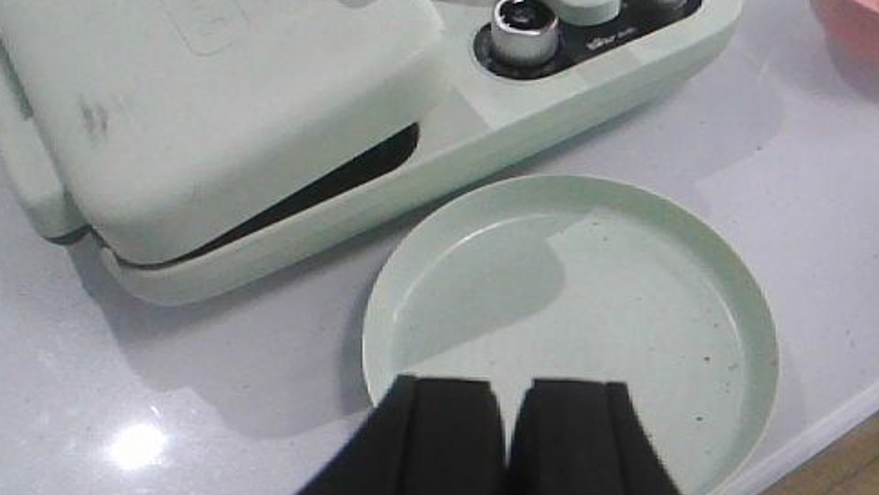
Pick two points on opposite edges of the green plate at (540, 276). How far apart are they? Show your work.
Real size ≈ 18.4 cm
Edges: (389, 258), (775, 378)
Apparent size = √((775 − 389)² + (378 − 258)²) = 404 px
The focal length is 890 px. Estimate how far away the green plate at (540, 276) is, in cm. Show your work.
Distance from the camera = focal length × real size / apparent size = 890 × 18.4 / 404 = 40.5 cm
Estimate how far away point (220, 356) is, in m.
0.409
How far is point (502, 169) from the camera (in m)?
0.476
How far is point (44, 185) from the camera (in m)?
0.359
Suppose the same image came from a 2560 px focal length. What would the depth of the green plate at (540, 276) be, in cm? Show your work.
Distance from the camera = focal length × real size / apparent size = 2560 × 18.4 / 404 = 116.6 cm
